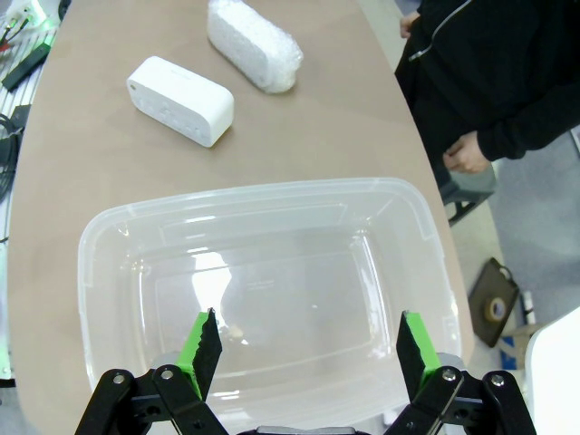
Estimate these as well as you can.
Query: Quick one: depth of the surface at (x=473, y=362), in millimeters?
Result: 1282 millimeters
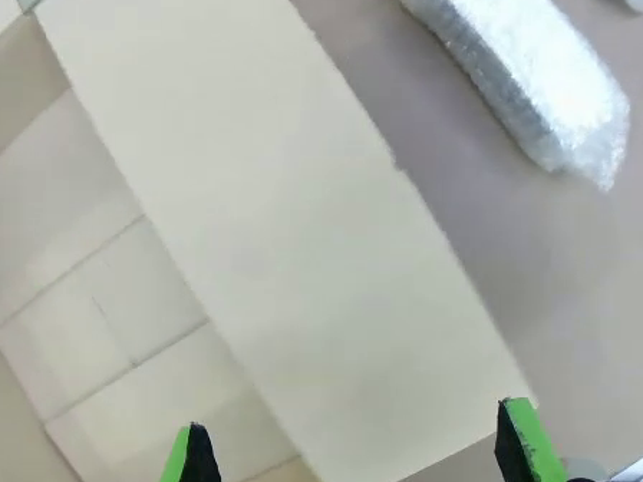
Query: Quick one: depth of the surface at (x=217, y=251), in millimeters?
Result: 254 millimeters
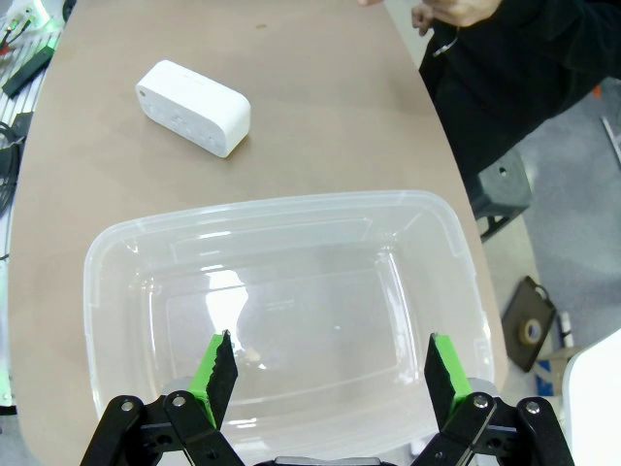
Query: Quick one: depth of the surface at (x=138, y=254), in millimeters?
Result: 296 millimeters
